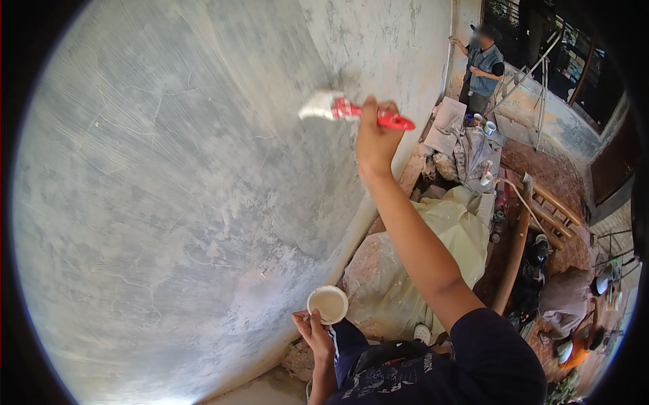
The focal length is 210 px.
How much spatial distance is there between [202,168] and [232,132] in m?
0.07

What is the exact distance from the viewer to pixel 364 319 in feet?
4.28

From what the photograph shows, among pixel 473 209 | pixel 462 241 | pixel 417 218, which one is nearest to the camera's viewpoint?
pixel 417 218

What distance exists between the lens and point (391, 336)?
1.27 meters

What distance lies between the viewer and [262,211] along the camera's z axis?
1.303 ft

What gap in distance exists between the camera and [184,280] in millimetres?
276

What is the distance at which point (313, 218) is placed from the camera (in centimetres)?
60.1

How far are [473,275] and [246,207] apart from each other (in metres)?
1.28

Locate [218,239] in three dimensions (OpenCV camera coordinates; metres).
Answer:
(-0.195, 0.052, 0.318)

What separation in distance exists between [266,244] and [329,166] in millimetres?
258

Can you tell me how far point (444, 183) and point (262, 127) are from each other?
166.5cm

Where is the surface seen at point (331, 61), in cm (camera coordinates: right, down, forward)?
(0.1, -29.7, 34.0)

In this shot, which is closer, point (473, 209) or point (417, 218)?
point (417, 218)

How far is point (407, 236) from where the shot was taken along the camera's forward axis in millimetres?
295

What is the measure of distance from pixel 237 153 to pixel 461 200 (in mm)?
1563

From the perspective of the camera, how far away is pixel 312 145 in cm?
43.5

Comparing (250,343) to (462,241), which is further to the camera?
(462,241)

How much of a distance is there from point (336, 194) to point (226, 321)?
0.50 metres

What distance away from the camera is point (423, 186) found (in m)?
1.61

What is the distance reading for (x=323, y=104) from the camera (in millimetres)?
304

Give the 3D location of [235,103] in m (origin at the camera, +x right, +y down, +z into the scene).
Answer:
(-0.131, -0.144, 0.233)

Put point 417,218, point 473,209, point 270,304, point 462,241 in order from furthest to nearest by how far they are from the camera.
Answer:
point 473,209 → point 462,241 → point 270,304 → point 417,218
